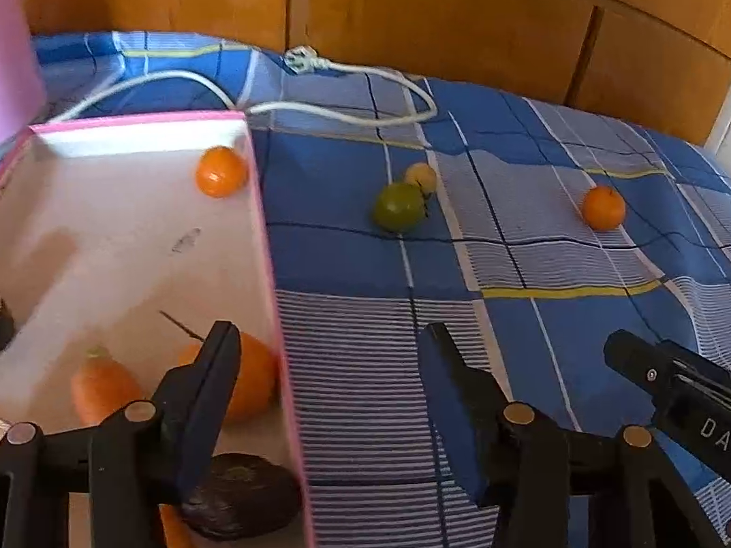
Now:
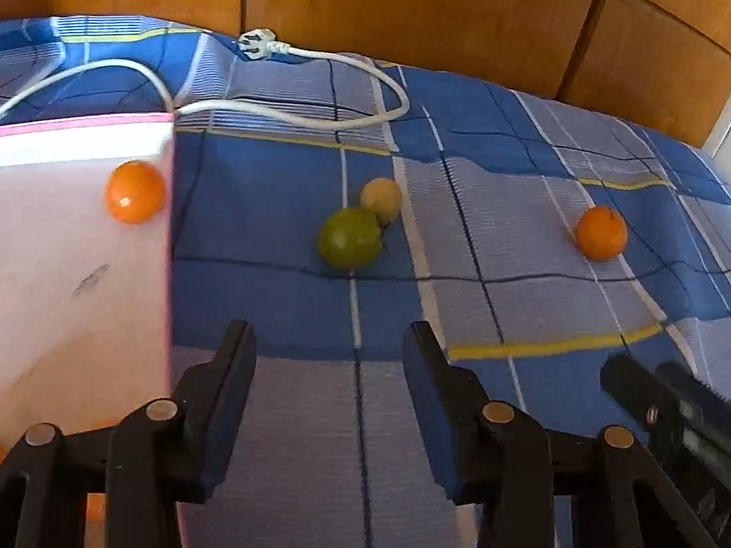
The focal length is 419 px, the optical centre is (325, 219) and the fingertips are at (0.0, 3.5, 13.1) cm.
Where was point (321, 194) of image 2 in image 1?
[370, 176]
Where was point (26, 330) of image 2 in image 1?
[129, 280]
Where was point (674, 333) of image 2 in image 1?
[672, 287]
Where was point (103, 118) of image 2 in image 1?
[184, 114]
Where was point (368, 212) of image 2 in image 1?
[412, 187]
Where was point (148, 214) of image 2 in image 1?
[233, 189]
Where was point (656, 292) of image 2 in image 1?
[654, 256]
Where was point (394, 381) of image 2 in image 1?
[441, 313]
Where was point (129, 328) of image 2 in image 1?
[226, 276]
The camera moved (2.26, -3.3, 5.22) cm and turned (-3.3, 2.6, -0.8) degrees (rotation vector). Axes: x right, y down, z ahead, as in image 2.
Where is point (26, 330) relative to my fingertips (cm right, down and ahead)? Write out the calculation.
Match in image 1: (129, 280)
Lens distortion: too large to triangulate
Depth by eye ≈ 15.7 cm
Right of the camera ≈ -14.2 cm
Down from the camera ≈ 5.3 cm
Offset = (right, down, depth) − fingertips = (-14.2, 5.3, 15.7) − (0.0, 3.5, 13.1) = (-14.2, 1.8, 2.6) cm
Between the fingers? no
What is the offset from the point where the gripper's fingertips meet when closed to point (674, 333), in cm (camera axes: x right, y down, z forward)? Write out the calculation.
Match in image 1: (672, 287)
Lens distortion: too large to triangulate
Depth by eye ≈ 19.4 cm
Right of the camera ≈ 22.8 cm
Down from the camera ≈ 7.5 cm
Offset = (right, down, depth) − fingertips = (22.8, 7.5, 19.4) − (0.0, 3.5, 13.1) = (22.8, 4.0, 6.3) cm
Between the fingers? no
